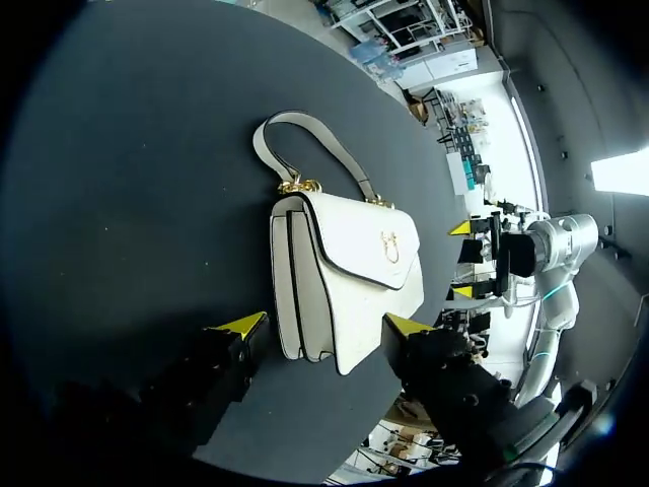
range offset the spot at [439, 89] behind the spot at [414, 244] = 324 cm
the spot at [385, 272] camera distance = 19 cm
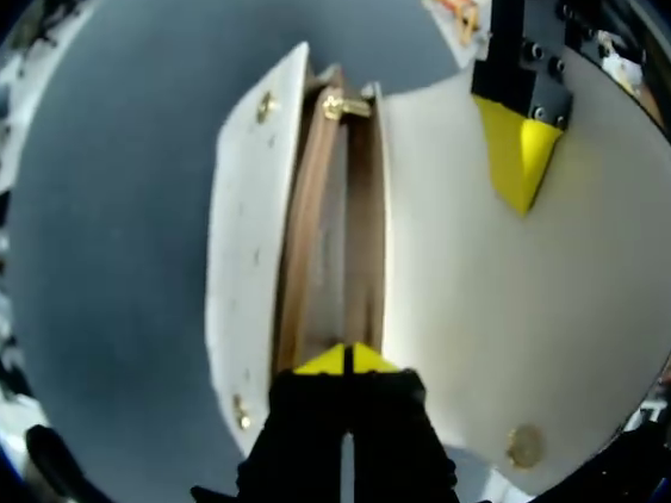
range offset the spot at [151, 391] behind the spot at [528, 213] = 7 cm
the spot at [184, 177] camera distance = 18 cm
